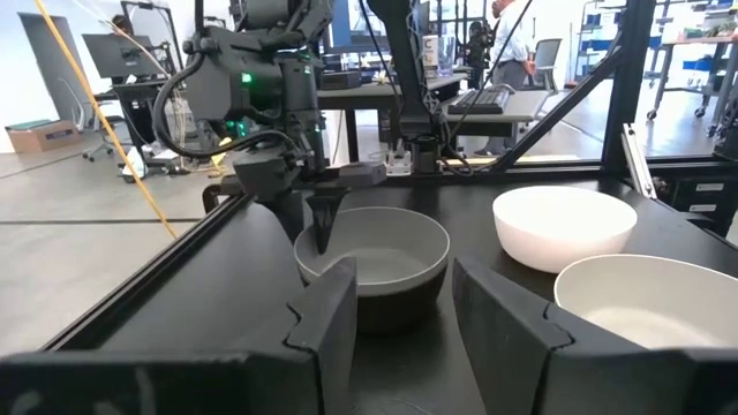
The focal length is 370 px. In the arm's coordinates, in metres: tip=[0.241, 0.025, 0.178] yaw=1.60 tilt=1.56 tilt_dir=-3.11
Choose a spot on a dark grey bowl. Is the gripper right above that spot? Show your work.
Dark grey bowl: pixel (396, 241)
Going straight down, the gripper lands: below the image
Gap right in the image ≈ 0.008 m
Gap up in the image ≈ 0.314 m
Image right, in the arm's axes = (cos(yaw), sin(yaw)) = (cos(1.60), sin(1.60)) = (-0.029, 1.000)
Image up, in the arm's axes = (-sin(yaw), cos(yaw)) = (-1.000, -0.029)
Move = gap right × image right + gap up × image up = 0.008 × (-0.029, 1.000) + 0.314 × (-1.000, -0.029) = (-0.314, -0.001) m
Target = tip + move = (0.241, 0.025) + (-0.314, -0.001) = (-0.073, 0.024) m
Length of the move = √((-0.314)² + (-0.001)²) = 0.314 m
Lined up (within 0.02 m)? 0.314 ≥ 0.02, so no
